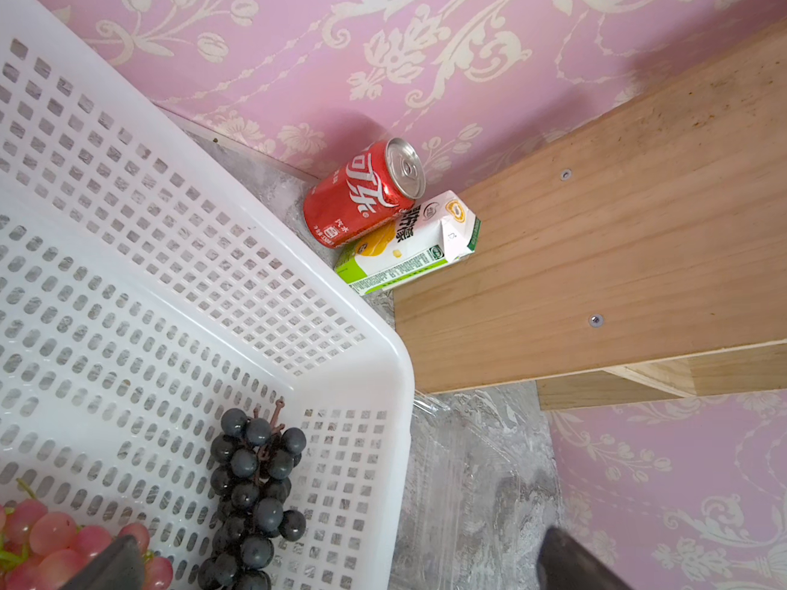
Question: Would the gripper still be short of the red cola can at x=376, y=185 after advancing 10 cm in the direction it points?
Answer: yes

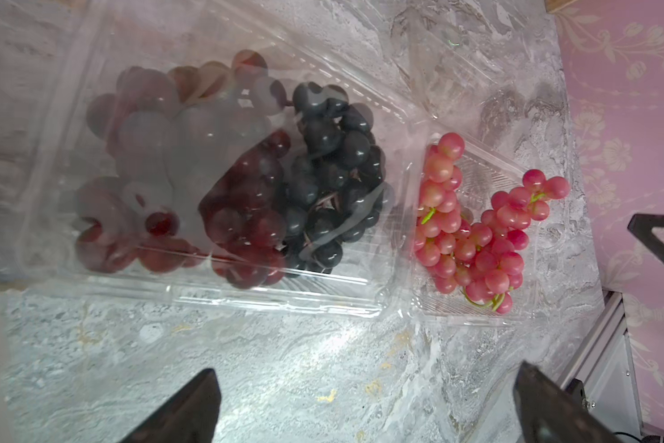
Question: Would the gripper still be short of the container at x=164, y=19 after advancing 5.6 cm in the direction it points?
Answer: yes

